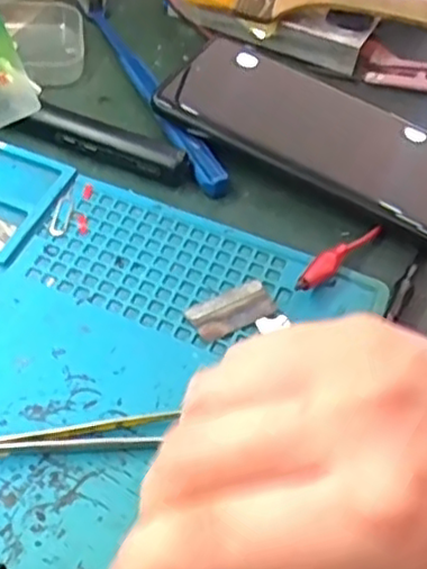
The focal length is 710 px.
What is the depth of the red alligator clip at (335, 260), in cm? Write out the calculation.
Edge pixels: (305, 290), (376, 225)
True span across the view ≈ 4.4 cm
Span in pixels = sqrt((376 - 305)^2 + (290 - 225)^2) = 96 px
Distance from the camera = focal length * true span / span in pixels = 710 * 4.4 / 96 = 32.5 cm
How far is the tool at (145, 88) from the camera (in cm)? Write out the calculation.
Edge pixels: (99, 9), (223, 196)
True span across the view ≈ 12.4 cm
Span in pixels = sqrt((223 - 99)^2 + (196 - 9)^2) = 224 px
Distance from the camera = focal length * true span / span in pixels = 710 * 12.4 / 224 = 39.3 cm
